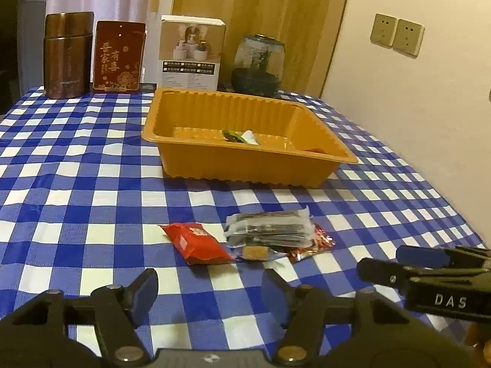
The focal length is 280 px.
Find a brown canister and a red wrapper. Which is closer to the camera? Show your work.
Brown canister: pixel (68, 31), depth ≈ 43.3 cm
Red wrapper: pixel (198, 247), depth ≈ 22.5 cm
Comparison: 22.5 < 43.3
Closer: red wrapper
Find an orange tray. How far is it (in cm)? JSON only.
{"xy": [186, 122], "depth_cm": 46.6}
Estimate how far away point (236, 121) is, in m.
0.474
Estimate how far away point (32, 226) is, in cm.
23.8
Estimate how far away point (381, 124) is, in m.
0.600
